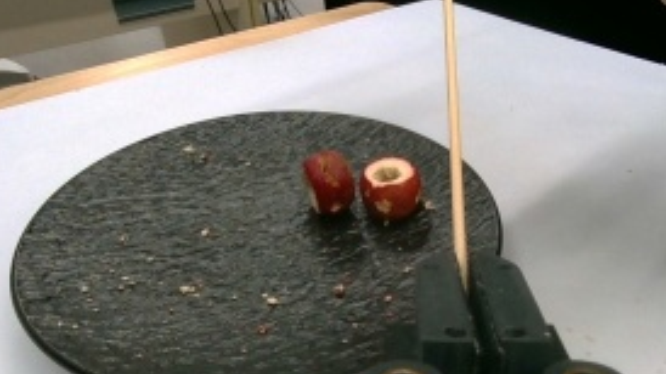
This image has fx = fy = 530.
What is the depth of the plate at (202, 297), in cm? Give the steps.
Physical size ≈ 16.4 cm
Opposite edges: (15, 257), (419, 257)
Size in pixels = 419 - 15 = 404 px
Depth = focal length · physical size / size in pixels = 530 · 16.4 / 404 = 21.5 cm
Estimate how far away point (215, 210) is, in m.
0.261
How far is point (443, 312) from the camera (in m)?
0.086
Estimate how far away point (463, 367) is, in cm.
7.8
